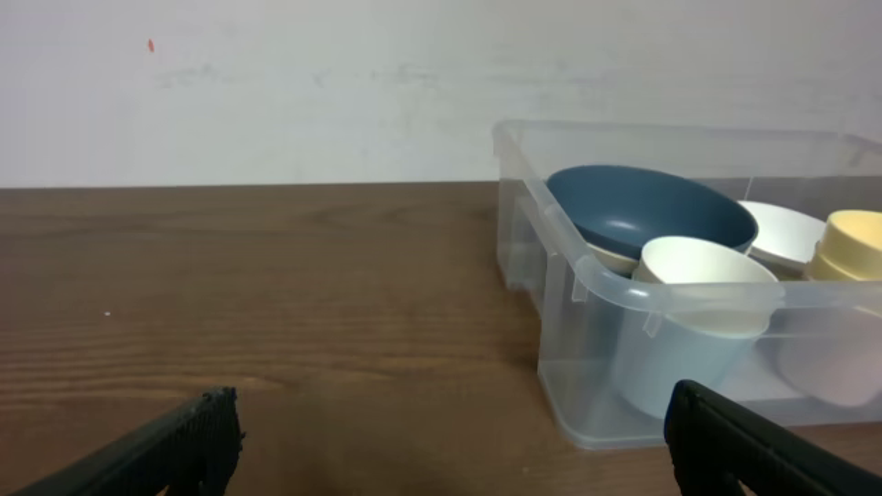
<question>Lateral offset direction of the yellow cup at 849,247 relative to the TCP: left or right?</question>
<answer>Right, judging by the image.</answer>
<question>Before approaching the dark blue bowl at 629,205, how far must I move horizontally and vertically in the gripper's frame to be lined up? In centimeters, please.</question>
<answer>Aligning the claw with the dark blue bowl at 629,205 in the tool frame takes 18.2 cm to the right and 8.4 cm down.</answer>
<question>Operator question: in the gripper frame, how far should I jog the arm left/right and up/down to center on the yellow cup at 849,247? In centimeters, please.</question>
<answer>The sideways and vertical offset from the gripper's axis to the yellow cup at 849,247 is 24.8 cm to the right and 4.6 cm down.</answer>
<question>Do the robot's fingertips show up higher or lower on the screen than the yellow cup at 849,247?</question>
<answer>The robot's fingertips are lower in the frame.</answer>
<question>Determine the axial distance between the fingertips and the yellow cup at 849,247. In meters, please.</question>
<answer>Roughly 0.173 m ahead of the tips.</answer>
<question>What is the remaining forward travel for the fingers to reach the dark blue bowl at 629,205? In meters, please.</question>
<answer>I'd say 0.343 m.</answer>
